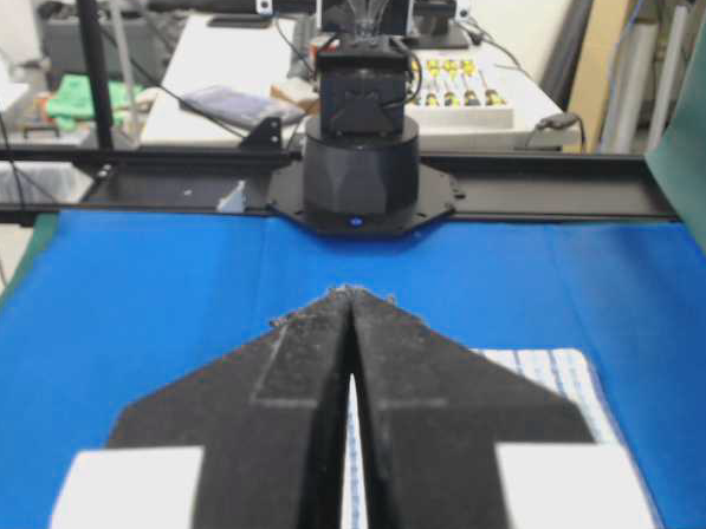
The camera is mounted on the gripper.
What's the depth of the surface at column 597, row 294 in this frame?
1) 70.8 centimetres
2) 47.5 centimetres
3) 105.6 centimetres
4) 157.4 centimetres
1
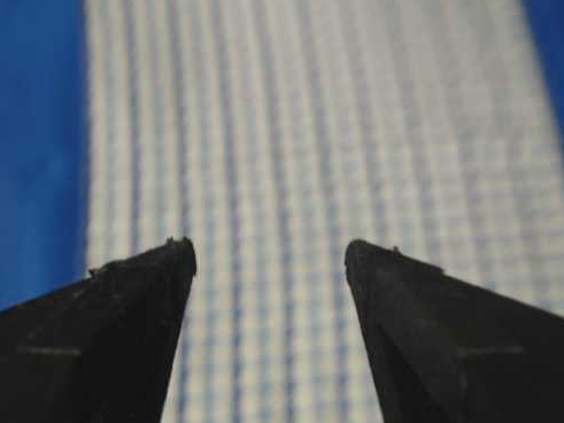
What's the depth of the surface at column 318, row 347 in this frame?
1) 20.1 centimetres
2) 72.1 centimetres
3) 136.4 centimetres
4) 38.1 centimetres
4
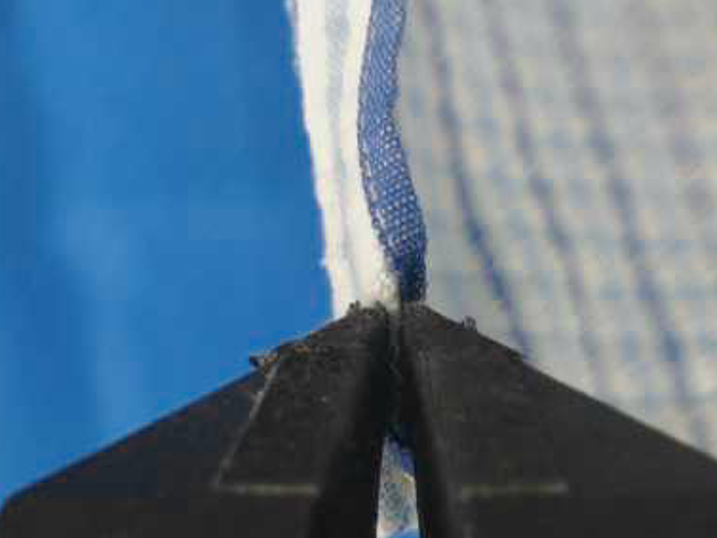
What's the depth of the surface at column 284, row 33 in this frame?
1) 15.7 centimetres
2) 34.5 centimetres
2
